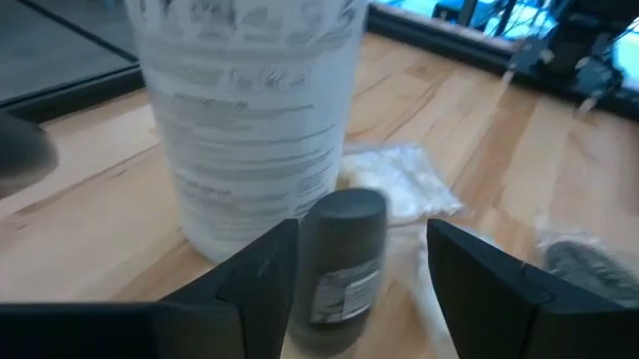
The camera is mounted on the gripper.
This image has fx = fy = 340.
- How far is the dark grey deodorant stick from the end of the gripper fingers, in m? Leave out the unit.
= 0.010
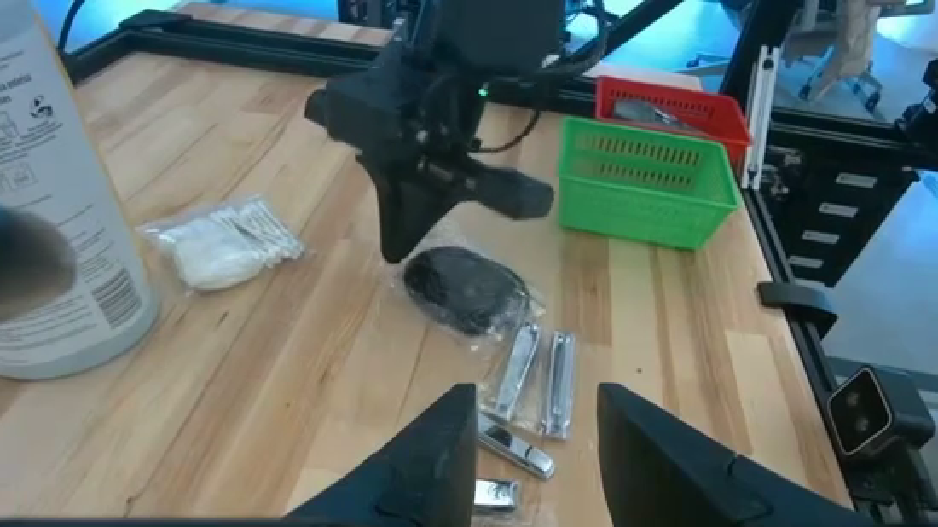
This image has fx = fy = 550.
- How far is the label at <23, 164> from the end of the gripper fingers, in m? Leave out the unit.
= 0.290
